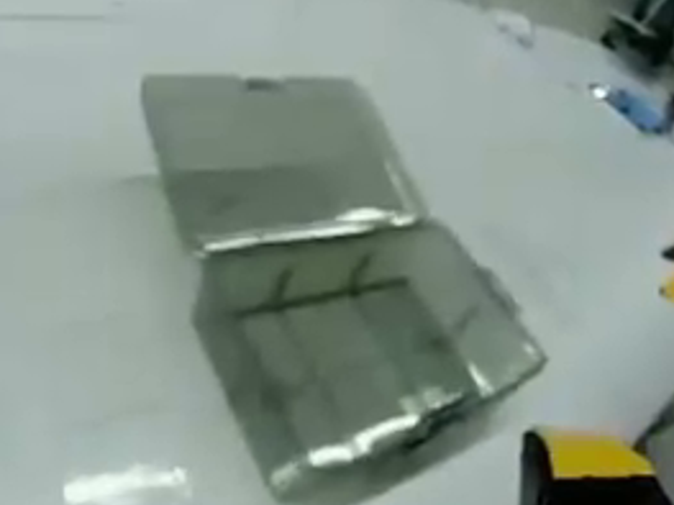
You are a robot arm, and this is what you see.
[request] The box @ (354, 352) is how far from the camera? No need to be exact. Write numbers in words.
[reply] Twelve inches.
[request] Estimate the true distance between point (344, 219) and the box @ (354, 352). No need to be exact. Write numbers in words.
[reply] Three inches.
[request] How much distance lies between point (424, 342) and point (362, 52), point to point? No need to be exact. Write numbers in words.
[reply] Seventeen inches.
